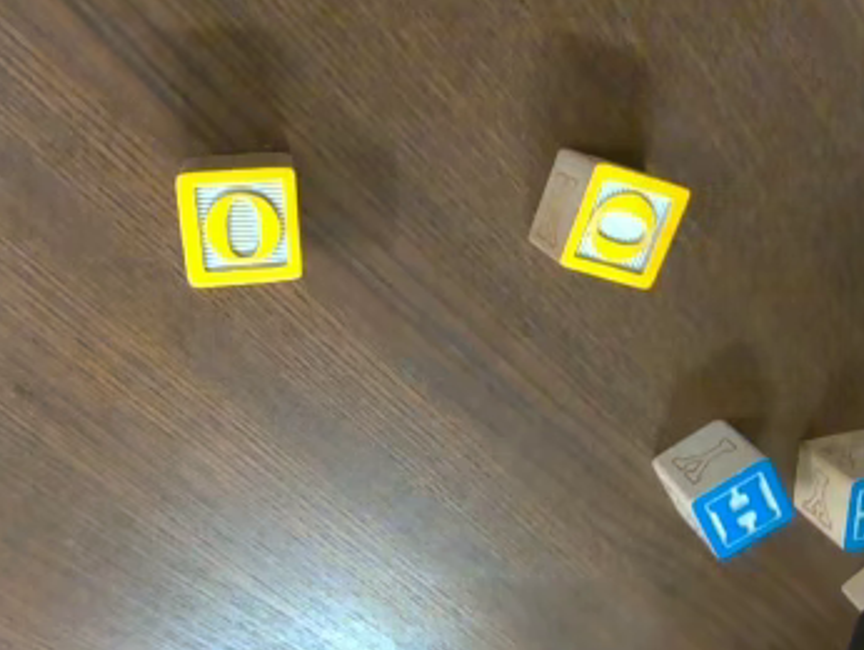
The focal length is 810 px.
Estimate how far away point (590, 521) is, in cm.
30.4
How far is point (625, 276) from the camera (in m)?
0.234
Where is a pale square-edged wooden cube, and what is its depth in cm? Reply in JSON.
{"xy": [860, 491], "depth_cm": 27.8}
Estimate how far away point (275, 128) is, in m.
0.232
